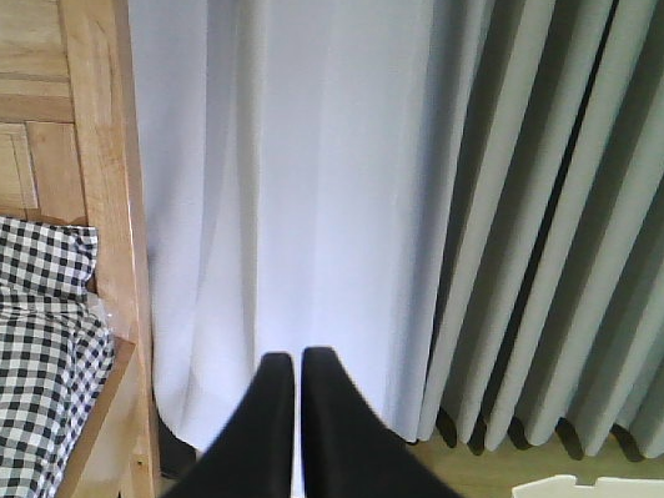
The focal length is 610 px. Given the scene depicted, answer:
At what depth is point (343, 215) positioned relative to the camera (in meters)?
0.943

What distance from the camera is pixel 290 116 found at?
85.9cm

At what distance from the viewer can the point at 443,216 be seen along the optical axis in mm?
1048

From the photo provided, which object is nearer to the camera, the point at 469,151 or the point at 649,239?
the point at 469,151

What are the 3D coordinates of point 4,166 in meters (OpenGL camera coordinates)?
(-0.434, 0.109, -0.801)

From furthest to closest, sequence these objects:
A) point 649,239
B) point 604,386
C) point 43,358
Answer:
point 604,386 > point 649,239 > point 43,358

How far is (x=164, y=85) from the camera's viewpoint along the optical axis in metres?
0.880

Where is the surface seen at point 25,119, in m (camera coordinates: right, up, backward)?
(-0.389, 0.165, -0.769)

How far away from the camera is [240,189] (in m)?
0.909

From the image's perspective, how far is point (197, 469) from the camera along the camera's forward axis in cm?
7.8

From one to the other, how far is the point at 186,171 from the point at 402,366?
573 millimetres

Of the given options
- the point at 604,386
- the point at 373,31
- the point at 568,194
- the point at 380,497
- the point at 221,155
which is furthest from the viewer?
the point at 604,386

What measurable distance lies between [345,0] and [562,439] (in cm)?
107.1

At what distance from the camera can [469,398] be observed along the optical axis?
4.193ft

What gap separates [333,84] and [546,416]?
846 mm

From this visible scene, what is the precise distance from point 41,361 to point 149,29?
46.4 centimetres

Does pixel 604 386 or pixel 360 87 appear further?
pixel 604 386

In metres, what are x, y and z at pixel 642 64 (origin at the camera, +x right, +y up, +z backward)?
(0.483, 0.289, -1.000)

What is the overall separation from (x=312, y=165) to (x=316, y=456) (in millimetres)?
835

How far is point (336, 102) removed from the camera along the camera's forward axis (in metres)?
0.878

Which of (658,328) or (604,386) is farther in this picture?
(604,386)

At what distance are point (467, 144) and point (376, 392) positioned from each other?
1.451ft

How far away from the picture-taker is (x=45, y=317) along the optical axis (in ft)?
2.477
